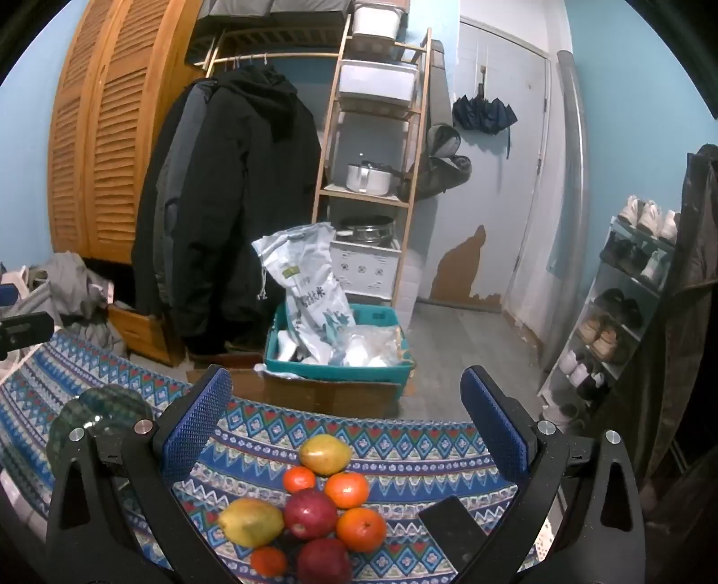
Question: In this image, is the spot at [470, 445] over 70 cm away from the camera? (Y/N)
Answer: N

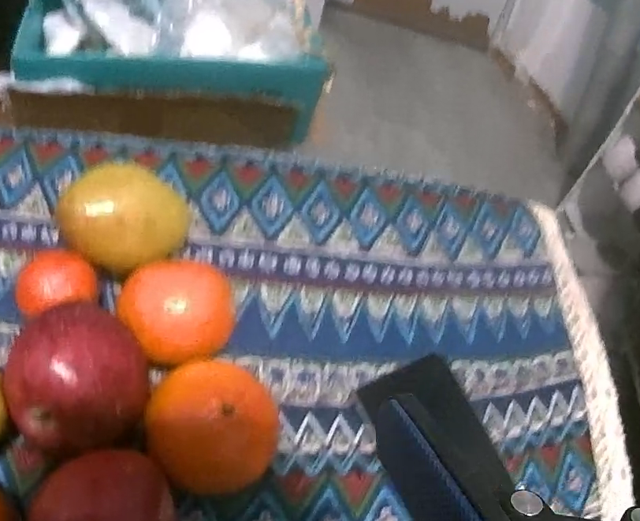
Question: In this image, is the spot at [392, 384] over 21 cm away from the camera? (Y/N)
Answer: Y

